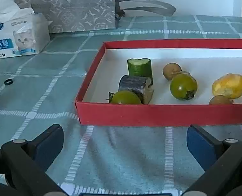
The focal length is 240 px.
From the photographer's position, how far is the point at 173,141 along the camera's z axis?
0.252 metres

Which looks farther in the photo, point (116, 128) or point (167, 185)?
point (116, 128)

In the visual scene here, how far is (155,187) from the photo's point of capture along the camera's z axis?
20.0 cm

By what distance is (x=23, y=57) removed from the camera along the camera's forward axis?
47.6 centimetres

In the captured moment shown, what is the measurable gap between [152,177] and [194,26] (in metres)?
0.469

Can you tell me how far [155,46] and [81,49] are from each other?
0.165 meters

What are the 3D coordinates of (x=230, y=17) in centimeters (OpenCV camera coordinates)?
(33.5, -23.9, 63.9)

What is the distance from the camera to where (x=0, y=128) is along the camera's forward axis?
285mm

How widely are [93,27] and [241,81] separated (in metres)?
0.391

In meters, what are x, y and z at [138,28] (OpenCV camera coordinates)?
(0.044, -0.174, 0.576)

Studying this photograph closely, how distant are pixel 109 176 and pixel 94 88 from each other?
0.519ft

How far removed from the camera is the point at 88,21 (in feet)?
1.855

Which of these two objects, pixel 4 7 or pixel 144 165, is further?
pixel 4 7

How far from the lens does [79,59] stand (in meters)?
0.444

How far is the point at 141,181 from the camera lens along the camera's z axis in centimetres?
20.9

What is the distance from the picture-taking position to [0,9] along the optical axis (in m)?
0.442

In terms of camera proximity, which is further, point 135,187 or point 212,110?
point 212,110
